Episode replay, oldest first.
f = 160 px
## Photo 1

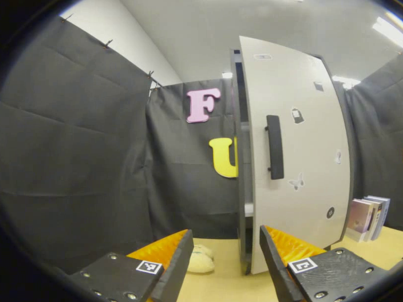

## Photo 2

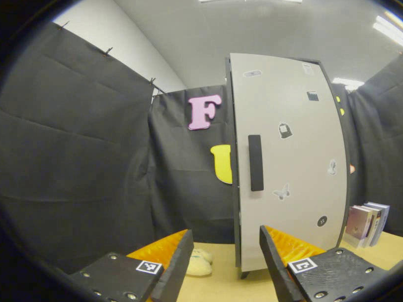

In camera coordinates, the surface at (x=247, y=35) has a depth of 180 centimetres.
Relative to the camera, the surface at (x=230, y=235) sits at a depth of 100 centimetres.
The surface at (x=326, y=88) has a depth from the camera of 43 centimetres.
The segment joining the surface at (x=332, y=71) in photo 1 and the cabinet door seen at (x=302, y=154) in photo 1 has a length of 327 centimetres.
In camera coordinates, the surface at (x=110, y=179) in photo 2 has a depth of 91 centimetres.
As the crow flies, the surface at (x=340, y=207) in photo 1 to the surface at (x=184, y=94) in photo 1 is 148 centimetres.
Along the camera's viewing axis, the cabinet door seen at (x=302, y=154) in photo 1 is 32 centimetres out.
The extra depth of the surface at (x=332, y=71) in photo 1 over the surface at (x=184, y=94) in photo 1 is 49 centimetres.
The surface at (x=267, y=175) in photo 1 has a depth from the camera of 30 centimetres.
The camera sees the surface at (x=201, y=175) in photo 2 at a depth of 117 centimetres.
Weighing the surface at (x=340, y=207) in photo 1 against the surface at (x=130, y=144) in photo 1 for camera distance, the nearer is the surface at (x=340, y=207) in photo 1.
